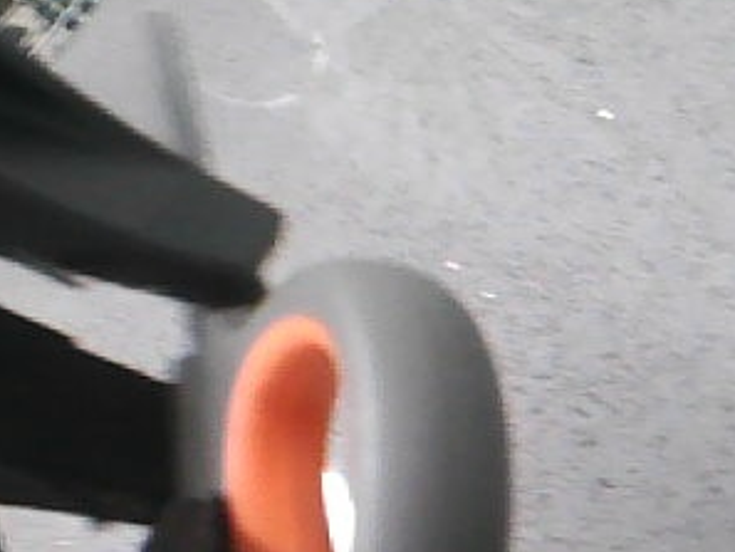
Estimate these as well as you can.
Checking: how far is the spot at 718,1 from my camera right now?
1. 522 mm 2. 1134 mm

1.

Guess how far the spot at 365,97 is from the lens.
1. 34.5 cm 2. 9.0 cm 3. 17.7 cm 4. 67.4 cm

4.

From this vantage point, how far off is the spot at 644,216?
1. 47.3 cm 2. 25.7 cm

1.

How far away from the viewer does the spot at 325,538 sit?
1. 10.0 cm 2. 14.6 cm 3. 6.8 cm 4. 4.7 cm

1.

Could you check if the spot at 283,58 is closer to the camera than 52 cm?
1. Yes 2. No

2.

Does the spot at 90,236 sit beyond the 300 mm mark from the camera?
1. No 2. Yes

1.

